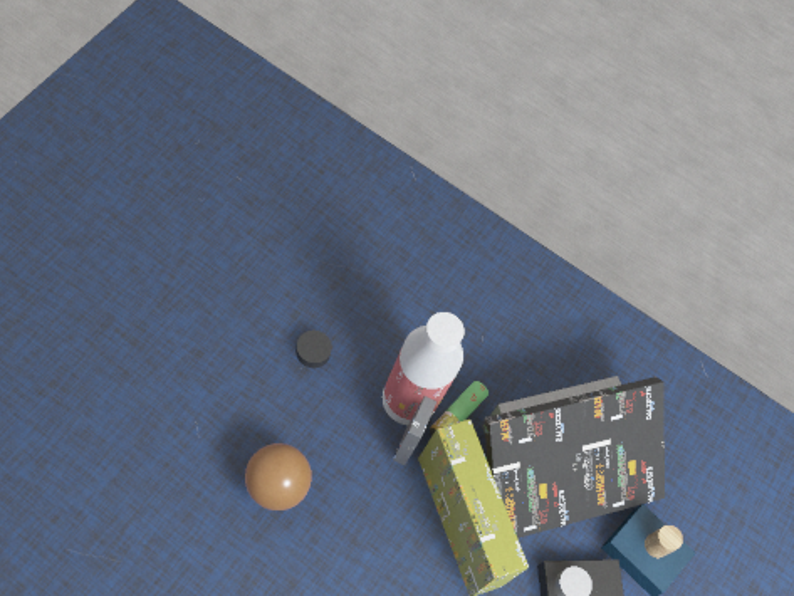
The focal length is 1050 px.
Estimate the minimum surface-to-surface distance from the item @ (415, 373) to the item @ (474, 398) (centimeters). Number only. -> 0.7
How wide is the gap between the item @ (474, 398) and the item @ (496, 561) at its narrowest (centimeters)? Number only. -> 0.6
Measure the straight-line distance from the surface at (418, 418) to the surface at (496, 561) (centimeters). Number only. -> 13.1
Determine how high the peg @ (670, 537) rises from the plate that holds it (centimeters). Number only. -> 3.2
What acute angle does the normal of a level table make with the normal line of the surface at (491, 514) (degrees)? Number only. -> 0
